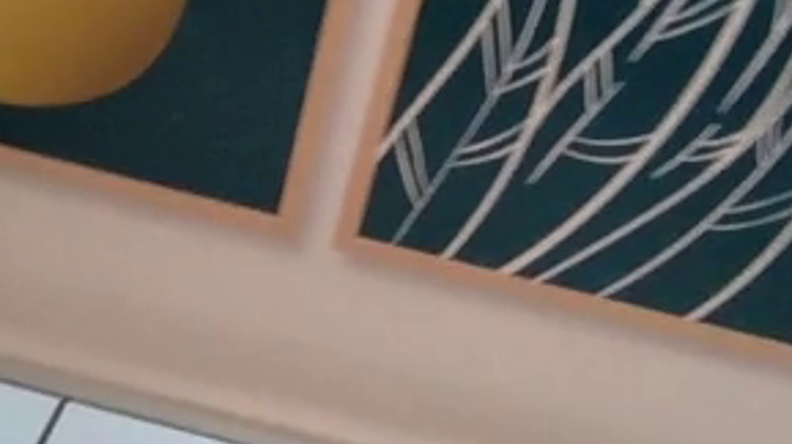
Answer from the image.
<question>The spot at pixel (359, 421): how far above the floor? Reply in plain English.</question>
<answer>Its height is 0.000 meters.</answer>
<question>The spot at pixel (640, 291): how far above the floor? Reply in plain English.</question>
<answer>Its height is 0.121 meters.</answer>
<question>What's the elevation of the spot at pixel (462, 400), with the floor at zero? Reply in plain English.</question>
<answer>Its height is 0.032 meters.</answer>
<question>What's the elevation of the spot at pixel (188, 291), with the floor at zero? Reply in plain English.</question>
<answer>It's 0.056 meters up.</answer>
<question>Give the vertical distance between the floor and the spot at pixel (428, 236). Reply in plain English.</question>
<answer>Its height is 0.122 meters.</answer>
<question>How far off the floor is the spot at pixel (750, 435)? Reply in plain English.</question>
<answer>It's 0.056 meters up.</answer>
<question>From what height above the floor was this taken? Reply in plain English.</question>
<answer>It's 0.350 meters up.</answer>
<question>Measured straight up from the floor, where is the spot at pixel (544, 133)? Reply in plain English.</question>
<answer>It's 0.191 meters up.</answer>
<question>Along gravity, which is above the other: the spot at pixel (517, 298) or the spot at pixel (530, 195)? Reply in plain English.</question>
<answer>The spot at pixel (530, 195) is higher.</answer>
